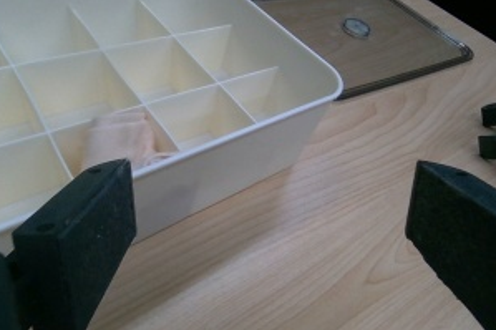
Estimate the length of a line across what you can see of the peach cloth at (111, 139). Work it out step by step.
Real span ≈ 4.0 cm
Edge pixels: (87, 140), (154, 138)
Span in the image = sqrt((154 - 87)^2 + (140 - 138)^2) = 67 px
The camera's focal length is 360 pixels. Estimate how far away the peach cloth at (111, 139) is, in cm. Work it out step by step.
Distance = focal length * real span / span in the image = 360 * 4.0 / 67 = 21.5 cm
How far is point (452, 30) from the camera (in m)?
0.54
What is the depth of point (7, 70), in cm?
23.0
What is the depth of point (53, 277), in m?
0.07
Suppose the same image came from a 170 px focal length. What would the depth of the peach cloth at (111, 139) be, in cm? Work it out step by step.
Distance = focal length * real span / span in the image = 170 * 4.0 / 67 = 10.1 cm
